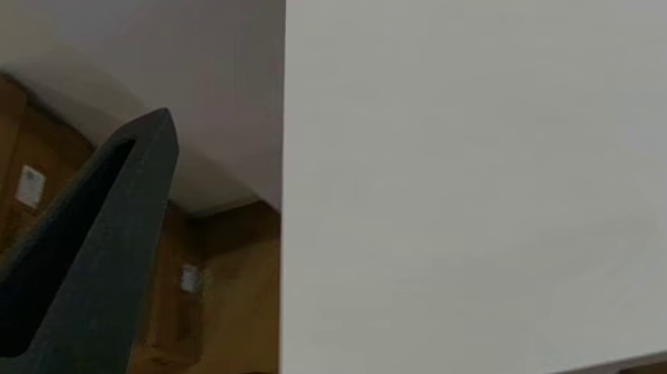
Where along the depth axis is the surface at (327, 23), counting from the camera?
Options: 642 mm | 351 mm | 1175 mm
642 mm
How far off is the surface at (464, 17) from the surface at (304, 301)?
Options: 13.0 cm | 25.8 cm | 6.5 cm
25.8 cm
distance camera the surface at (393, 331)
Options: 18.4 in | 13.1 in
18.4 in
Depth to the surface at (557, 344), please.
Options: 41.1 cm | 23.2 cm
41.1 cm
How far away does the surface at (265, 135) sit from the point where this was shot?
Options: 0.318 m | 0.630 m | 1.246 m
1.246 m
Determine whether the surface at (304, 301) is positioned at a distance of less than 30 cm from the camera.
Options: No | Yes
No
